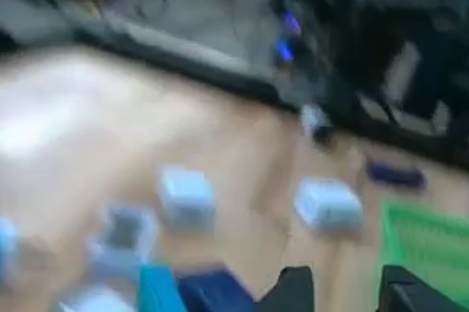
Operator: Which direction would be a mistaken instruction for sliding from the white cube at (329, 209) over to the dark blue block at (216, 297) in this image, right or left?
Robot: Right.
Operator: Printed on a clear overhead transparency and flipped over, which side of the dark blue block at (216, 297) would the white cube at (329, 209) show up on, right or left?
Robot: Left.
